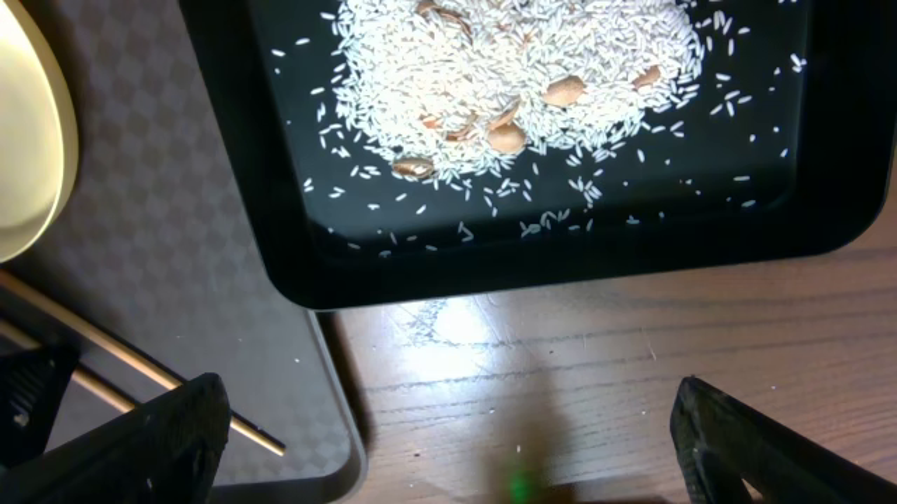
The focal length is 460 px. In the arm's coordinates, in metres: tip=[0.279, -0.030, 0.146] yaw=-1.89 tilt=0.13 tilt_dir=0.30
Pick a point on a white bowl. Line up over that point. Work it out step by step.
White bowl: at (38, 128)
Going straight down, the gripper lands at: (467, 221)
Gap right in the picture: about -0.233 m
Gap up in the picture: about 0.048 m
Picture right, in the arm's axes = (cos(yaw), sin(yaw)) = (cos(-1.89), sin(-1.89)) = (-0.314, -0.949)
Picture up, in the arm's axes = (-sin(yaw), cos(yaw)) = (0.949, -0.314)
Move = gap right * picture right + gap up * picture up = -0.233 * (-0.314, -0.949) + 0.048 * (0.949, -0.314) = (0.119, 0.206) m
Goal = tip + move = (0.279, -0.030) + (0.119, 0.206) = (0.398, 0.176) m
Length of the move = sqrt(0.119^2 + 0.206^2) = 0.238 m
Lined up before moving (within 0.02 m)? 0.238 >= 0.02, so no
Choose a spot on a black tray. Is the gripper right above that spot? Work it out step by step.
Black tray: at (817, 189)
Going straight down, the gripper lands at: (467, 221)
Gap right in the picture: about 0.162 m
Gap up in the picture: about 0.023 m
Picture right, in the arm's axes = (cos(yaw), sin(yaw)) = (cos(-1.89), sin(-1.89)) = (-0.314, -0.949)
Picture up, in the arm's axes = (-sin(yaw), cos(yaw)) = (0.949, -0.314)
Move = gap right * picture right + gap up * picture up = 0.162 * (-0.314, -0.949) + 0.023 * (0.949, -0.314) = (-0.029, -0.161) m
Goal = tip + move = (0.279, -0.030) + (-0.029, -0.161) = (0.250, -0.191) m
Length of the move = sqrt((-0.029)^2 + (-0.161)^2) = 0.164 m
Lined up (within 0.02 m)? 0.164 >= 0.02, so no
